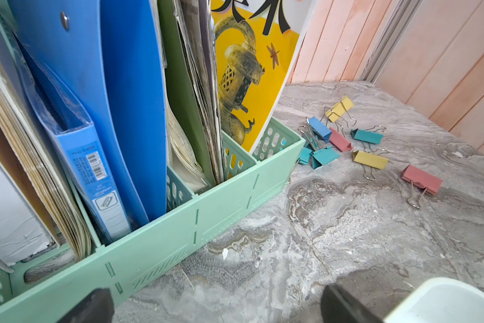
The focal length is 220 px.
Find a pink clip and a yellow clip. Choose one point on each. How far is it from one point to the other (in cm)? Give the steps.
Pink clip: at (422, 179), depth ≈ 37.2 cm
Yellow clip: at (364, 158), depth ≈ 39.2 cm
Gap across the image ≈ 8.9 cm
Depth gap = 39.2 − 37.2 = 2.0 cm
Distance = √(gap across the image² + depth gap²) = √(8.9² + 2.0²) = 9.1 cm
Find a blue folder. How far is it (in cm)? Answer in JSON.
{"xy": [128, 97], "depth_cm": 14.6}
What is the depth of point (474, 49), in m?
0.50
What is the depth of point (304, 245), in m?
0.27
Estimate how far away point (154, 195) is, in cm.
19.0
